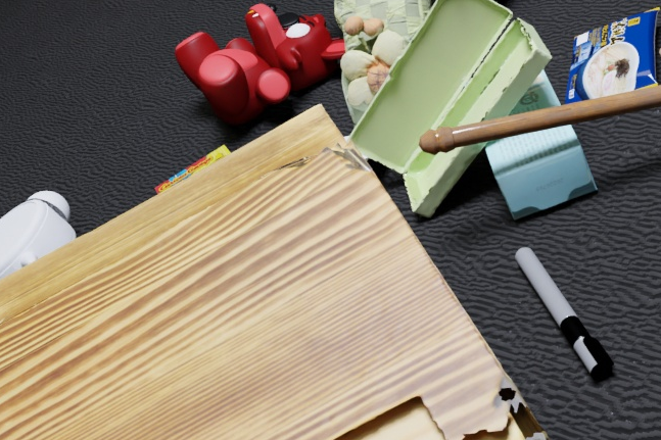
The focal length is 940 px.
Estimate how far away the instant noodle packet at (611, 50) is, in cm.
89.1
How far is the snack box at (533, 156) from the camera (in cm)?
84.0
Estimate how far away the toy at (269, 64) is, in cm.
112.3
